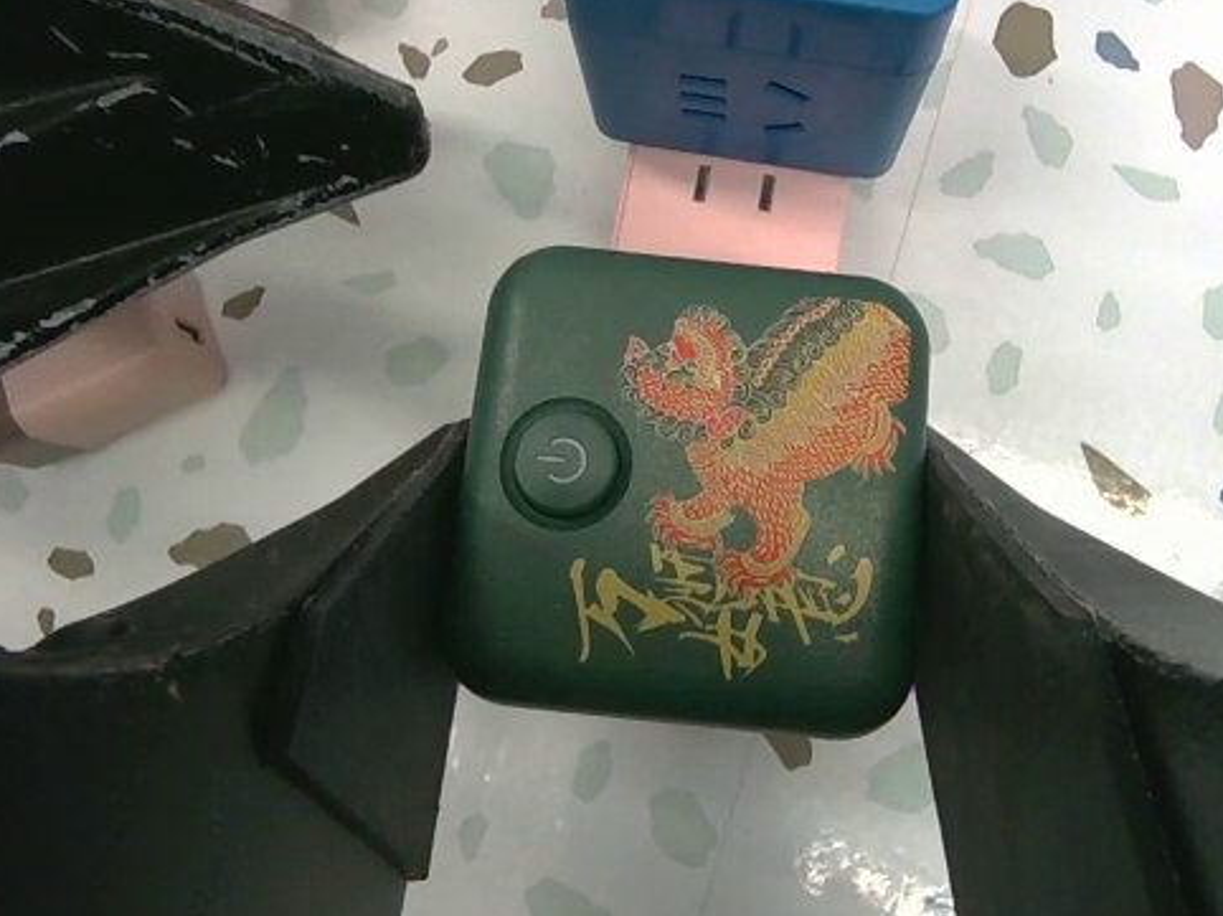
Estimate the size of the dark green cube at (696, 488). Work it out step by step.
Real size ≈ 5.4 cm
Endpoints: (674, 718), (719, 263)
Size in pixels = √((719 - 674)² + (718 - 263)²) = 457 px
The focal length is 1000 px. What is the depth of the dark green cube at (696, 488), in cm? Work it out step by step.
Depth = focal length × real size / size in pixels = 1000 × 5.4 / 457 = 11.8 cm
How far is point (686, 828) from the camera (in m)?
0.193
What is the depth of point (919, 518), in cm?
12.0
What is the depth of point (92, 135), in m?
0.111
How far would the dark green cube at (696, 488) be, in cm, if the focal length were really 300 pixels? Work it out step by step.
Depth = focal length × real size / size in pixels = 300 × 5.4 / 457 = 3.5 cm
